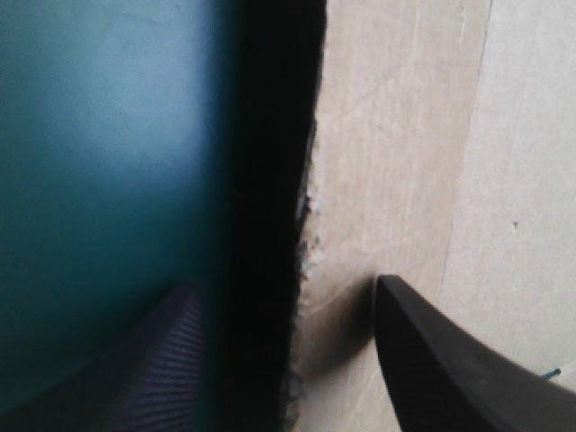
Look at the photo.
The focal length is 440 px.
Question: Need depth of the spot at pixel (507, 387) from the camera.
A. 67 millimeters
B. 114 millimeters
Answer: A

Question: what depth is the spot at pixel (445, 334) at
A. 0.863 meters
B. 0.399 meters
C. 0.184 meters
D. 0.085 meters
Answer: D

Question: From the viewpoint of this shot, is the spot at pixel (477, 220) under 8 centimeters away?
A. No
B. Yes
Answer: A

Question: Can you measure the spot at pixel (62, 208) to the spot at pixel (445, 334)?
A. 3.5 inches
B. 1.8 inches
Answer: A

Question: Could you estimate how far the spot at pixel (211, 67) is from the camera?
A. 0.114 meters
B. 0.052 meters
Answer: A

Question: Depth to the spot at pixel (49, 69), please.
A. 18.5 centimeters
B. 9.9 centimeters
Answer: B

